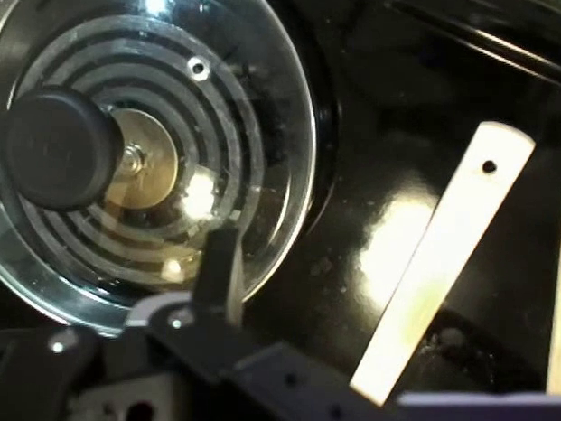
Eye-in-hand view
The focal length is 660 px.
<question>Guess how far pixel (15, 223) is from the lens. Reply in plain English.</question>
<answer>It's roughly 14.9 inches from the lens.</answer>
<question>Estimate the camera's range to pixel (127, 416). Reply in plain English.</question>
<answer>Depth: 4.6 inches.</answer>
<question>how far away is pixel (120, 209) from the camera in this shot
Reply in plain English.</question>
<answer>I'd say 14.1 inches.</answer>
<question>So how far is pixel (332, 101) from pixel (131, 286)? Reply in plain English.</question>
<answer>5.9 inches or so.</answer>
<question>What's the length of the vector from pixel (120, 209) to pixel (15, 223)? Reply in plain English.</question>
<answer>Just about 2.6 inches.</answer>
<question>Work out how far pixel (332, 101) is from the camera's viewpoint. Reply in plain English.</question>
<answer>Depth: 12.8 inches.</answer>
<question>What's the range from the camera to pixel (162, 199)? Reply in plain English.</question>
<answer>13.8 inches or so.</answer>
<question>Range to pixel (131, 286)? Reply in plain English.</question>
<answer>Depth: 14.5 inches.</answer>
